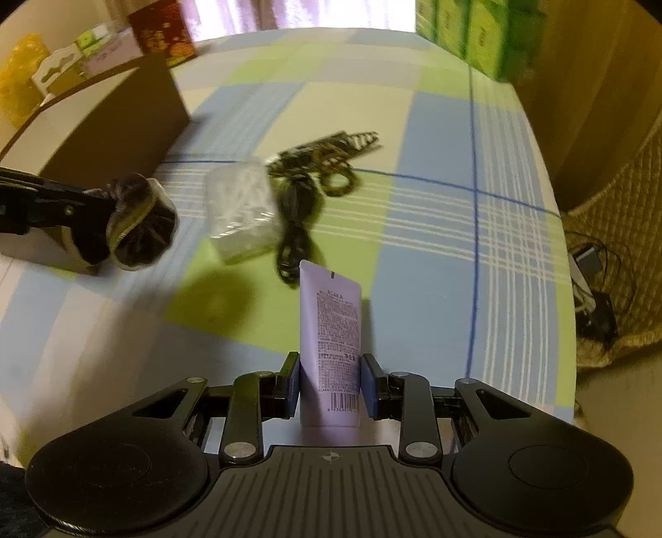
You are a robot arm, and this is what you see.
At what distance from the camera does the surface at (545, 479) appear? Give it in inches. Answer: 1.6
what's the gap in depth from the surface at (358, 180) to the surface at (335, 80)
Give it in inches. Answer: 3.6
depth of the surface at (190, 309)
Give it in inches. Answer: 8.8
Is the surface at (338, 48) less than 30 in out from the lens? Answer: yep
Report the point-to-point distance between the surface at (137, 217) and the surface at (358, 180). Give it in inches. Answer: 7.6
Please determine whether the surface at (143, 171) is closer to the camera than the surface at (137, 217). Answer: nope
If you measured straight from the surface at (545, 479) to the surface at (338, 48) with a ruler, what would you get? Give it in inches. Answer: 23.1
